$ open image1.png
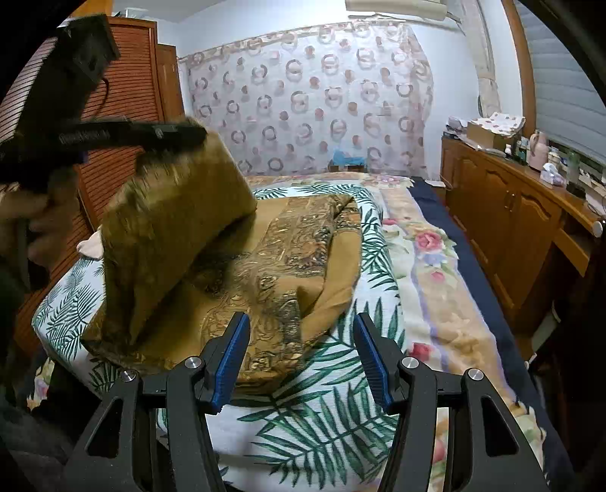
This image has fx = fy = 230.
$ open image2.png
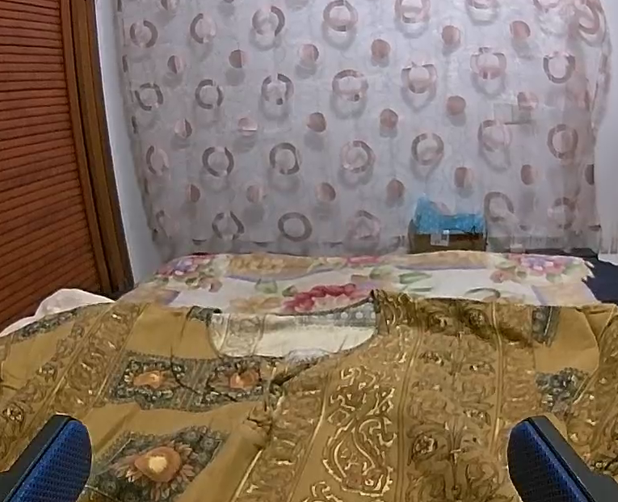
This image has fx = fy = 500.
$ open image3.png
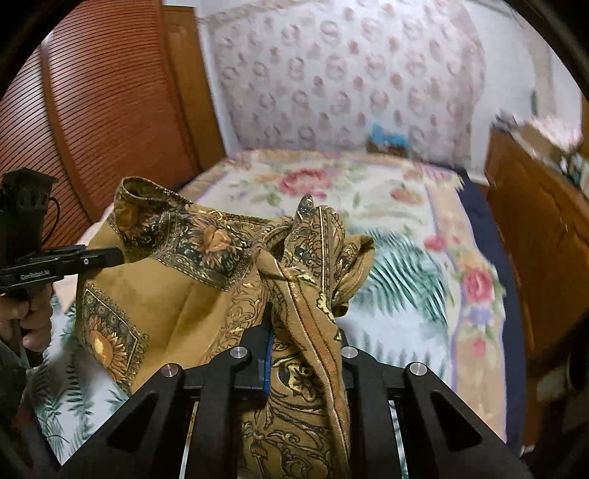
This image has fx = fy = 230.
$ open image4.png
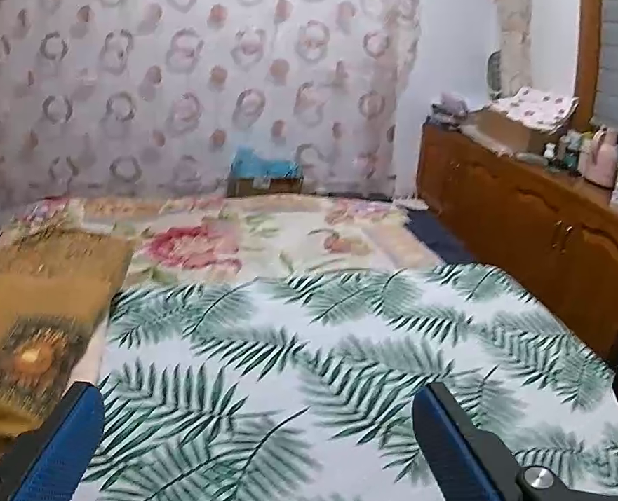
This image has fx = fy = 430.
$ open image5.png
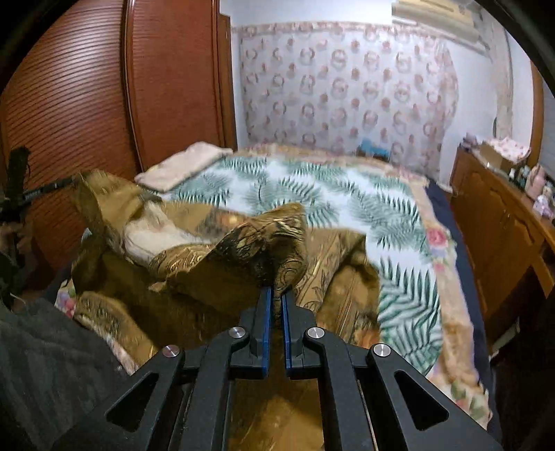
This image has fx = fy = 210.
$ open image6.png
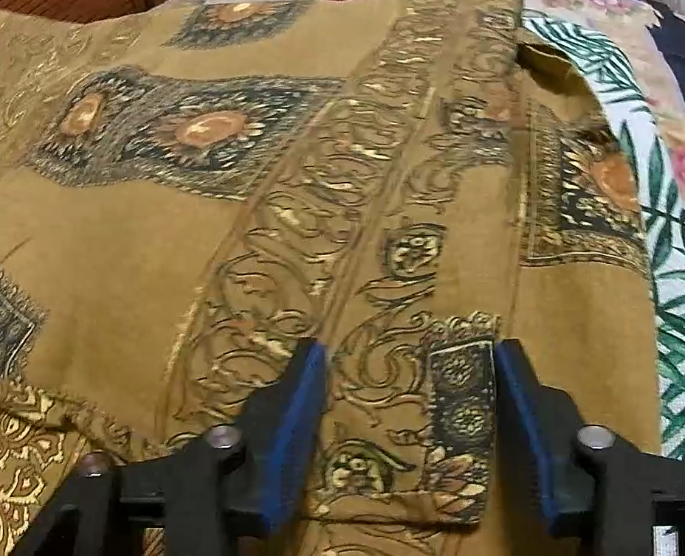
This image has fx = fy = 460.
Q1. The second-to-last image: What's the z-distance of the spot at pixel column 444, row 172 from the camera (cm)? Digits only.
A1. 158.2

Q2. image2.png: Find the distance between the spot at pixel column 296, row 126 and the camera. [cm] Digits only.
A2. 214.6

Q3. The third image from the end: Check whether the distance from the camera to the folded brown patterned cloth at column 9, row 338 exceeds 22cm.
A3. yes

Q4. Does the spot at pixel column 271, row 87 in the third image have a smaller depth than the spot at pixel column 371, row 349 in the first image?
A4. no

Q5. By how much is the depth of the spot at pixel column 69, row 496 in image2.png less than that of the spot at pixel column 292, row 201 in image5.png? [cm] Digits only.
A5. 28.9

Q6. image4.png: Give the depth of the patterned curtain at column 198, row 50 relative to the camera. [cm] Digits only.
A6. 181.2

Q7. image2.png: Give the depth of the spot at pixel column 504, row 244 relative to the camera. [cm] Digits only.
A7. 203.8

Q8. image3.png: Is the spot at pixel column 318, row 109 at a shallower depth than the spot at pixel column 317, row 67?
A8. no

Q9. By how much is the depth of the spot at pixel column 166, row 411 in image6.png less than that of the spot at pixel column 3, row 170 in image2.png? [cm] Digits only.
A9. 94.8

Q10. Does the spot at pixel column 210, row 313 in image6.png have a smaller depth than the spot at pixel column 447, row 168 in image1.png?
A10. yes

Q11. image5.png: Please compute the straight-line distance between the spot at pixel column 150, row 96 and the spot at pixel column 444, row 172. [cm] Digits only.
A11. 242.2

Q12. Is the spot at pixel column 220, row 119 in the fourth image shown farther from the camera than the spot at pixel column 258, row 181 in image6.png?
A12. yes

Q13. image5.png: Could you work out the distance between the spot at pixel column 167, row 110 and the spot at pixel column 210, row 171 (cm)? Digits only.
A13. 78.3

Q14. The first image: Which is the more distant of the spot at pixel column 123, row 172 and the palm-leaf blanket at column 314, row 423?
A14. spot at pixel column 123, row 172

